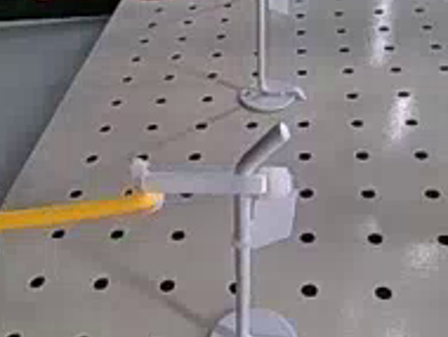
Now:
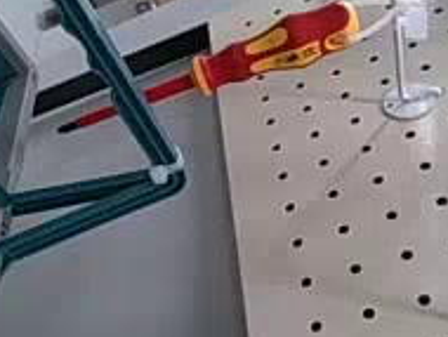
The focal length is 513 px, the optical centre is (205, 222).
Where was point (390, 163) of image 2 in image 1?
[216, 145]
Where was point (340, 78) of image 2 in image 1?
[217, 61]
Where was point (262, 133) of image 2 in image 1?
[113, 87]
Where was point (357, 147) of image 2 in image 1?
[193, 122]
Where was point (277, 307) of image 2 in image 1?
[11, 251]
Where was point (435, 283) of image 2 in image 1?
[189, 272]
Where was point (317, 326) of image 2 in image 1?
[38, 282]
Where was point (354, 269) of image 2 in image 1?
[115, 235]
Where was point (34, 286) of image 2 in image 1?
out of view
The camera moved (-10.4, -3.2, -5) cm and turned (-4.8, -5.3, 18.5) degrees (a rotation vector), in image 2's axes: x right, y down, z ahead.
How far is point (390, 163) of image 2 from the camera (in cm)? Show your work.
Match in image 1: (216, 145)
Lens distortion: small
With the camera's turn undone = (216, 145) rotated by (4.8, 5.3, -18.5) degrees = (231, 94)
Shift in x = 231 − 390 = -159 px
Pixels from centre = 231 − 205 = 26 px
Depth = (focal length × move right − pixels from centre × move ahead) / shift = (513 × (-10.4) − 26 × (-5)) / (-159) = (-5335.2 − (-130)) / (-159) = -5205.2 / (-159) = 32.7 cm
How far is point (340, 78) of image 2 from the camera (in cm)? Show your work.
Match in image 1: (217, 61)
Lens distortion: small
With the camera's turn undone = (217, 61) rotated by (4.8, 5.3, -18.5) degrees = (204, 10)
Shift in x = 204 − 340 = -136 px
Pixels from centre = 204 − 205 = -1 px
Depth = (focal length × move right − pixels from centre × move ahead) / shift = (513 × (-10.4) − (-1) × (-5)) / (-136) = (-5335.2 − 5) / (-136) = -5340.2 / (-136) = 39.3 cm
